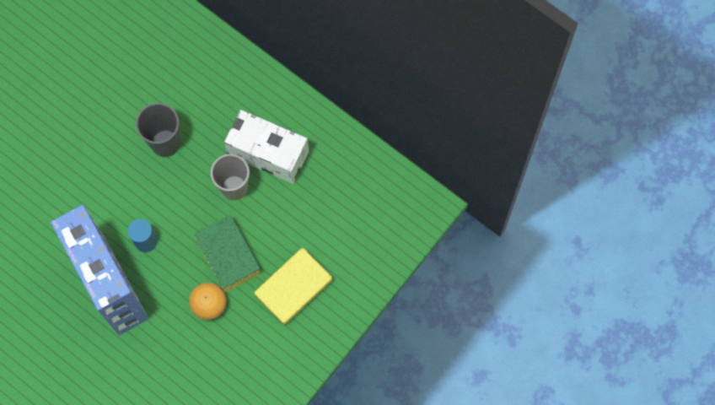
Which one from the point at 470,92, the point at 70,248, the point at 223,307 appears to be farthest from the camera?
the point at 470,92

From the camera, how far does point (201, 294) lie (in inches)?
99.20

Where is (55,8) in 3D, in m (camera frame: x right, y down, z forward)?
(-0.552, -0.355, 2.725)

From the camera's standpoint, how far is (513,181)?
119.29 inches

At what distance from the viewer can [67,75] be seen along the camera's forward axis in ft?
8.822

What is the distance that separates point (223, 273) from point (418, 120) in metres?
0.735

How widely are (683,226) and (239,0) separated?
1138mm

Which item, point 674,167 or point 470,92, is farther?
point 674,167

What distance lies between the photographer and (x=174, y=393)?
2530mm

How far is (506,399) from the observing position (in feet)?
10.920

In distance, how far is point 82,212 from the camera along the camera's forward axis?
239.7cm

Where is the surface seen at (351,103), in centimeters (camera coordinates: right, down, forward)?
(-1.4, -22.3, 335.8)

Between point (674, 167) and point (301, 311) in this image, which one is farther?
point (674, 167)

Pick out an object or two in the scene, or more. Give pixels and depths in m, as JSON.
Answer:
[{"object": "sponge", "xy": [293, 286], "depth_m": 2.550}]

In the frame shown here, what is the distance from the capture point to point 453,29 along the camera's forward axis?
2.572m

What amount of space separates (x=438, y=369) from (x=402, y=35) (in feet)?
2.959

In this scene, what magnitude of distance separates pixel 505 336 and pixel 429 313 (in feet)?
0.585

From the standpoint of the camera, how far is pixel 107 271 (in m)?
2.370
